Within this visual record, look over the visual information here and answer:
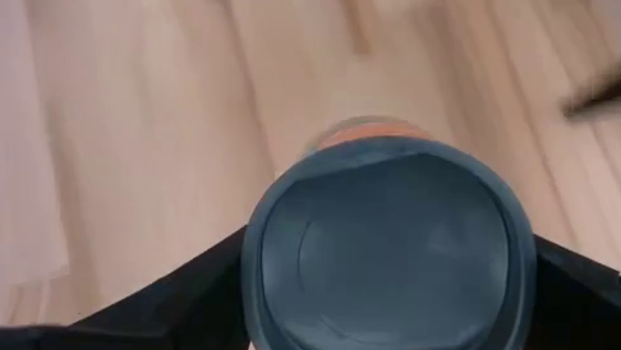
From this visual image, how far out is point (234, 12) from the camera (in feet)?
0.93

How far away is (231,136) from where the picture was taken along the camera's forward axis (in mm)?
271

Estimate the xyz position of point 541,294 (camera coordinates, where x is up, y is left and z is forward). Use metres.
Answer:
(-0.024, -0.047, 0.080)

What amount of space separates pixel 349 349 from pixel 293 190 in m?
0.04

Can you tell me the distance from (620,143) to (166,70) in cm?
29.5

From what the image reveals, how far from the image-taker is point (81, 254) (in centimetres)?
27.0

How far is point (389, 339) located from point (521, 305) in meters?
0.03

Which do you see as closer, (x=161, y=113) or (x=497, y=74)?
(x=497, y=74)

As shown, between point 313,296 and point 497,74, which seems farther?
point 497,74

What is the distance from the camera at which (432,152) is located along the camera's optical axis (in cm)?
8.4

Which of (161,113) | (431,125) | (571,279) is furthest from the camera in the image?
(161,113)

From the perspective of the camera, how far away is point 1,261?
27.5 centimetres

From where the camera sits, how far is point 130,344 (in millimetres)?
52

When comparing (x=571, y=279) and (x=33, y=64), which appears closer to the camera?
(x=571, y=279)

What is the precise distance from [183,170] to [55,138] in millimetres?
89

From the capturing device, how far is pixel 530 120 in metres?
0.25

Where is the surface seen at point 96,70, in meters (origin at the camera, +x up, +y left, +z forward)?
(0.070, 0.143, 0.289)

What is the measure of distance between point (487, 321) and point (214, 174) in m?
0.21

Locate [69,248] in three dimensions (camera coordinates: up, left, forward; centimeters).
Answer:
(-4.6, 14.9, 27.1)

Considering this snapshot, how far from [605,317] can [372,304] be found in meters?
0.04

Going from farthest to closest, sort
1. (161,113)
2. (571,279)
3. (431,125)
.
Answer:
(161,113) > (431,125) > (571,279)

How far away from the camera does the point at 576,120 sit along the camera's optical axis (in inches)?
9.74

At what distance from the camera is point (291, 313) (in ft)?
0.29
